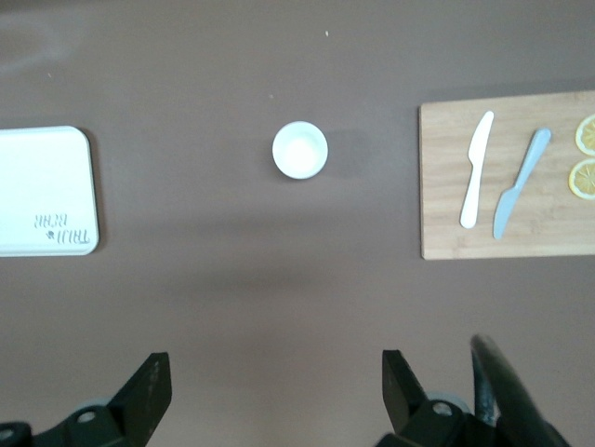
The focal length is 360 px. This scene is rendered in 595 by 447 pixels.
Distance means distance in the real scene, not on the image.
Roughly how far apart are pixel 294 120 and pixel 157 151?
23.5cm

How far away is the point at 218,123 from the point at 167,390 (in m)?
0.51

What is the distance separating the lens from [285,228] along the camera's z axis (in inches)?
23.44

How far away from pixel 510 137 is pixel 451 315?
0.29m

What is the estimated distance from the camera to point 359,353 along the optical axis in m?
0.61

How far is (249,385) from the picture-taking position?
636 millimetres

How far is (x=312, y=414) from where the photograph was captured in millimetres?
631

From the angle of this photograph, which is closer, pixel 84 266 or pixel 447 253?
pixel 447 253

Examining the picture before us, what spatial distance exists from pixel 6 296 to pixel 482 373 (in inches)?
32.52

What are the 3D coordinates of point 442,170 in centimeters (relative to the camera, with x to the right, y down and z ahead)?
(21.9, -8.3, 55.0)

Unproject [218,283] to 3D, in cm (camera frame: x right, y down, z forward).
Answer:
(-14.1, 10.1, 61.9)

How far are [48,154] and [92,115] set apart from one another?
105 millimetres

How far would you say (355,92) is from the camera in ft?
1.83

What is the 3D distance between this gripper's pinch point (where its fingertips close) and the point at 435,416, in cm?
8.0

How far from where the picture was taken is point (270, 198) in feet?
1.94

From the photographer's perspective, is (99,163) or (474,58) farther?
(99,163)

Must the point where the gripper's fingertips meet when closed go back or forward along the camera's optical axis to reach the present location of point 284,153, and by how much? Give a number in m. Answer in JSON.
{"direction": "forward", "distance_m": 0.358}

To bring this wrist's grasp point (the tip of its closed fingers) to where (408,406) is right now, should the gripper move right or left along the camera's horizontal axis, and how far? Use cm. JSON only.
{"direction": "right", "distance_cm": 4.5}

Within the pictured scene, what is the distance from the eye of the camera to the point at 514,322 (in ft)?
1.89

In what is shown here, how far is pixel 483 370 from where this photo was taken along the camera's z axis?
0.334 feet

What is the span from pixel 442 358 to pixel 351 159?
361 mm

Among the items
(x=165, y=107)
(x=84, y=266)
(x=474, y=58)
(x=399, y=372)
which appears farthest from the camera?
(x=84, y=266)

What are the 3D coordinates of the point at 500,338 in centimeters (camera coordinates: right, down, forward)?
(32.7, 18.5, 58.1)

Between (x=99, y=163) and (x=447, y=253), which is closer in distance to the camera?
(x=447, y=253)

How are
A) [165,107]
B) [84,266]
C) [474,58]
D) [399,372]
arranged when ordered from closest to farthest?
[399,372] → [474,58] → [165,107] → [84,266]

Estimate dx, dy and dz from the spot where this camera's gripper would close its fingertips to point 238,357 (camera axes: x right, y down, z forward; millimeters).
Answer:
(-97, 173, 468)

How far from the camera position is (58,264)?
0.65 meters
